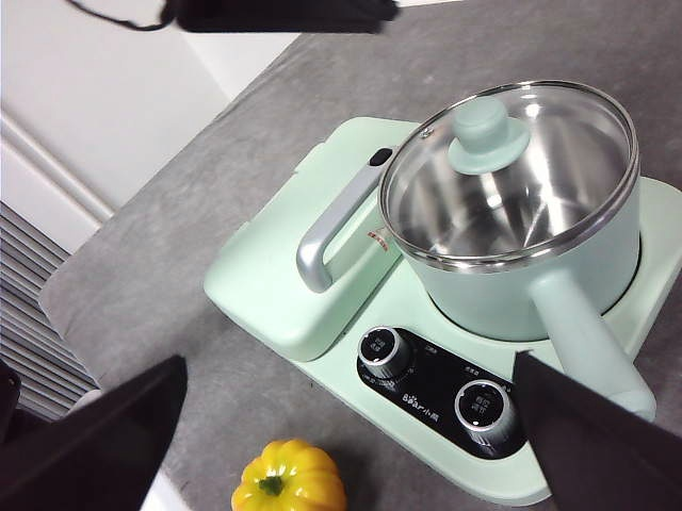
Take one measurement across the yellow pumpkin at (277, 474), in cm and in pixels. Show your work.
Real size ~ 7.2 cm
Opposite edges: (242, 474), (338, 474)
Size in pixels = 338 - 242 = 96 px
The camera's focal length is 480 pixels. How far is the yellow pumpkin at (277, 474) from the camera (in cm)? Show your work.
Distance = focal length * real size / size in pixels = 480 * 7.2 / 96 = 36.0 cm
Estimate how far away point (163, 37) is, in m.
1.40
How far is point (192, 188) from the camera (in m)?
0.79
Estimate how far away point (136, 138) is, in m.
1.46
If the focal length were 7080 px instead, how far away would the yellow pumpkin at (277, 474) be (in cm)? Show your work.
Distance = focal length * real size / size in pixels = 7080 * 7.2 / 96 = 531.0 cm
